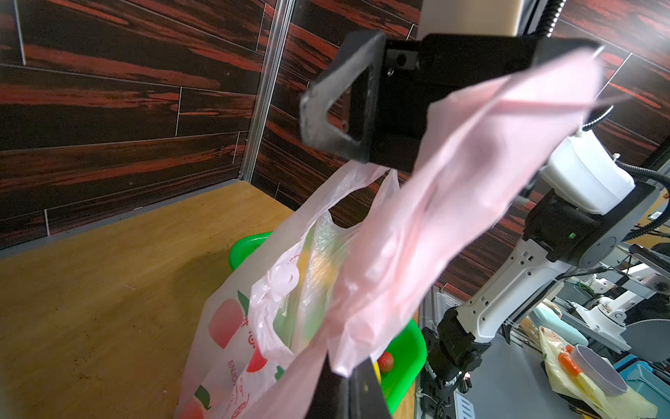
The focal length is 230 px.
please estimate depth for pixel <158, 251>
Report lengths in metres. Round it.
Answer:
0.48 meters, roughly.
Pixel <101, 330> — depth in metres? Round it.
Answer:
Estimated at 0.34 meters.
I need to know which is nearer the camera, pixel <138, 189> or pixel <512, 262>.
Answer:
Pixel <512, 262> sits closer.
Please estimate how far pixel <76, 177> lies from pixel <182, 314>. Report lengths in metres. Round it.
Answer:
Estimated: 0.30 meters.
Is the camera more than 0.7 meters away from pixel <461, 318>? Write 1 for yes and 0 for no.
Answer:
0
